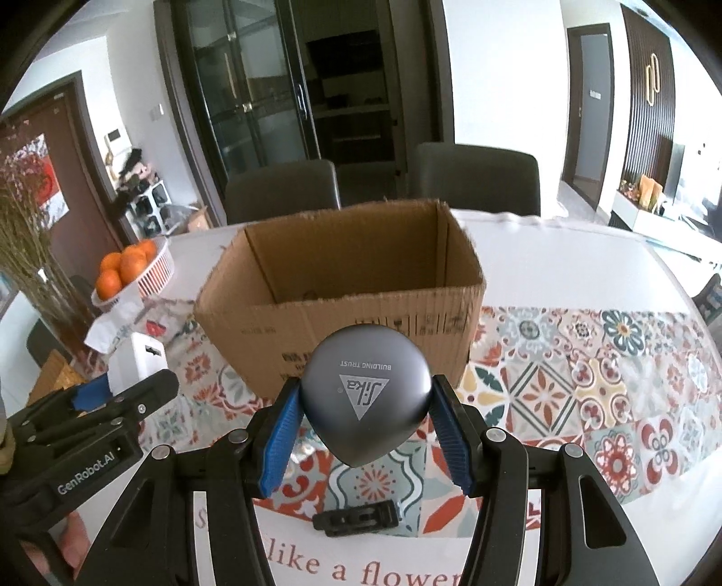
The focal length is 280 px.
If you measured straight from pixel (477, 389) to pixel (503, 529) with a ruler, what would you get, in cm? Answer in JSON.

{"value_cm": 26.7}

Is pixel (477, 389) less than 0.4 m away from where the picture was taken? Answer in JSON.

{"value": true}

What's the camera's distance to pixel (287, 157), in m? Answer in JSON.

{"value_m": 1.415}

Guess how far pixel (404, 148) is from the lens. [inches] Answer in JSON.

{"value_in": 56.1}

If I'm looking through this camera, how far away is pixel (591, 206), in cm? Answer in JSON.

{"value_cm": 209.7}

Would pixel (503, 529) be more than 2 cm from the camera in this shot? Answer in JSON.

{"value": true}

